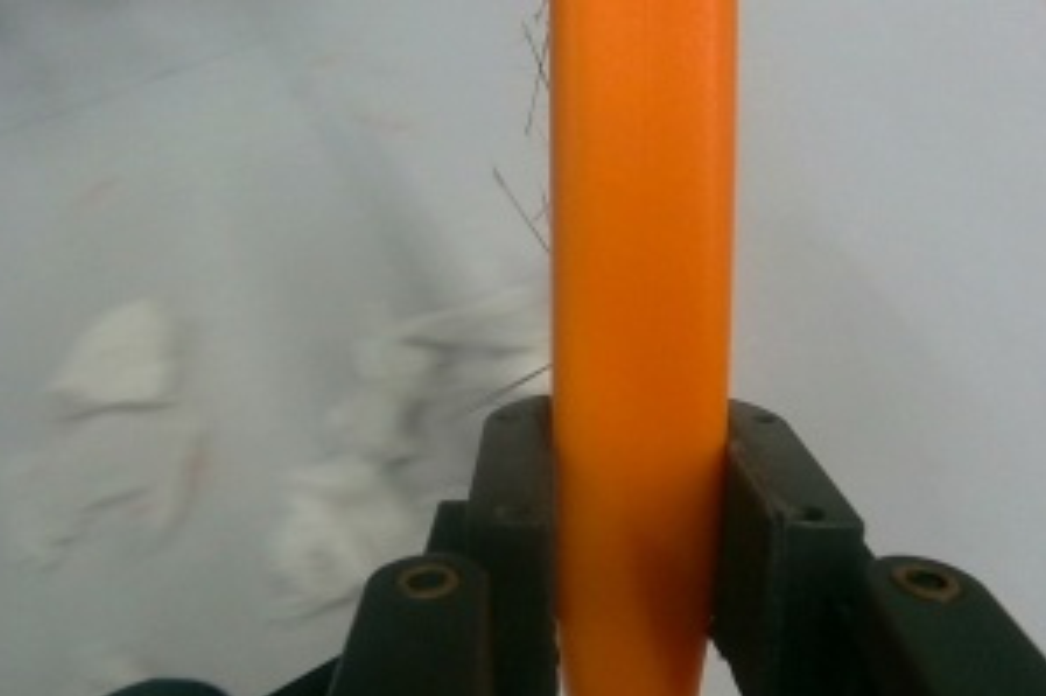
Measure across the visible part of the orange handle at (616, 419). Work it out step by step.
Actual span ≈ 2.1 cm
Endpoints: (550, 419), (725, 419)
Span in pixels = 725 - 550 = 175 px
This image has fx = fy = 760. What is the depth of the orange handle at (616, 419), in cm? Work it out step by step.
Distance from the camera = focal length * actual span / span in pixels = 760 * 2.1 / 175 = 9.1 cm
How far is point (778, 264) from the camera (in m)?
0.27
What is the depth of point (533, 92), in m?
0.28
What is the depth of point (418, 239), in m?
0.26
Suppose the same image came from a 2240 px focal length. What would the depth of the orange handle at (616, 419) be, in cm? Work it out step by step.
Distance from the camera = focal length * actual span / span in pixels = 2240 * 2.1 / 175 = 26.9 cm
